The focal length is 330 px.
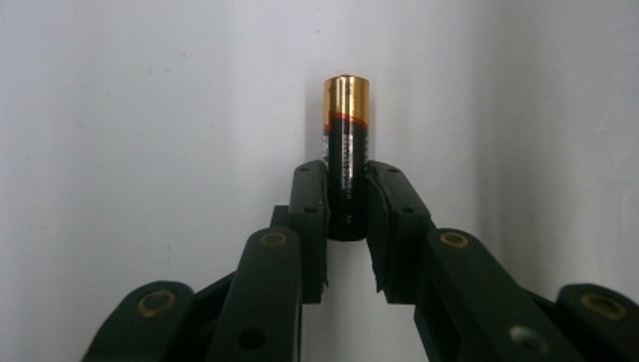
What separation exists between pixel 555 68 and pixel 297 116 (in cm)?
9.3

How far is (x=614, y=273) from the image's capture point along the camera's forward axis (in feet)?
0.391

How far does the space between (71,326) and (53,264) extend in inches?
0.91

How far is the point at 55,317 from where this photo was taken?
0.380 ft

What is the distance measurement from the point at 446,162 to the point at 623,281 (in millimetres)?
79

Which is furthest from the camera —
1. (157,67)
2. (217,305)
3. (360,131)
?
(157,67)

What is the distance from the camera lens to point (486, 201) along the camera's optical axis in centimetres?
11.8

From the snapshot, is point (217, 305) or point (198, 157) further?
point (198, 157)

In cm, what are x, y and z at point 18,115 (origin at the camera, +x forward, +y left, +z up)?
(11.3, 10.4, 2.3)

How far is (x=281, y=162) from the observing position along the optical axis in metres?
0.115

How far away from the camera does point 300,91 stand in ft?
0.375

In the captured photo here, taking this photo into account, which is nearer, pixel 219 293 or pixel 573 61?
pixel 219 293

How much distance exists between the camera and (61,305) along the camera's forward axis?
0.380 ft

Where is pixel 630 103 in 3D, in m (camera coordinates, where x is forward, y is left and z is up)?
(0.117, -0.112, 0.028)

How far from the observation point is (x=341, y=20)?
0.114m

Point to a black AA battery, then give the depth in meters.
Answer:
[347, 151], 0.088 meters

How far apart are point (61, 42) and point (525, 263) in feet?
0.598

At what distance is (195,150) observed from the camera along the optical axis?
114 mm
